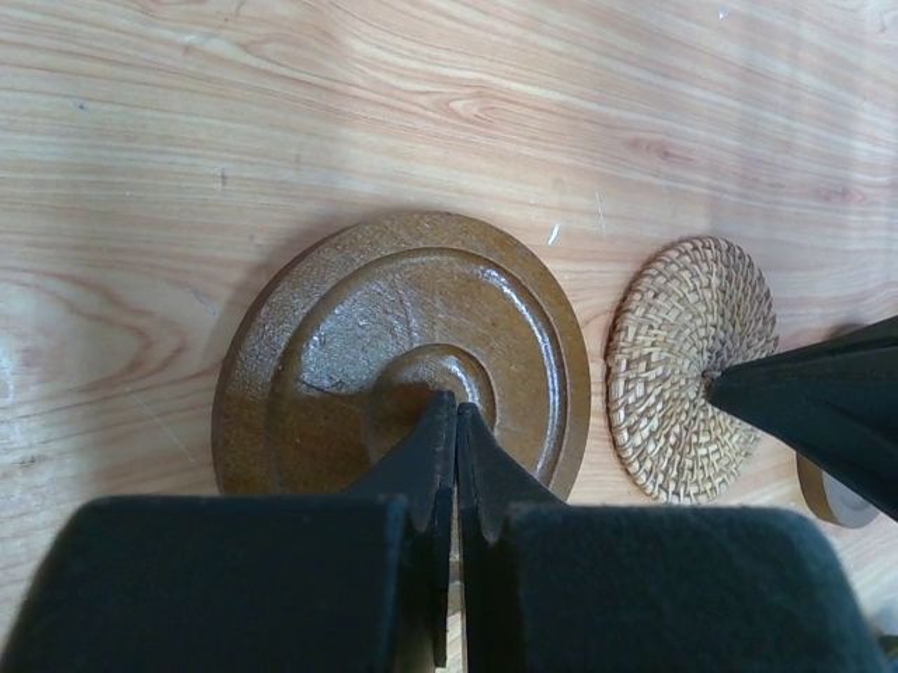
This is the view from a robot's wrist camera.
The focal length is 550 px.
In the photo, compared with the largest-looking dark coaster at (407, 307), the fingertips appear lower.
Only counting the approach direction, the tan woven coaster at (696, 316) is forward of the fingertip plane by 6.3 cm.
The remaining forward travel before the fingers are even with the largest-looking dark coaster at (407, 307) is 1.4 cm.
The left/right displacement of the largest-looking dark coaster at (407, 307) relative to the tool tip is 1.2 cm to the left.
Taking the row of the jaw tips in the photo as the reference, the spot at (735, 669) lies below it.
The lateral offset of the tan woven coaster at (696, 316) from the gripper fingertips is 9.1 cm to the right.
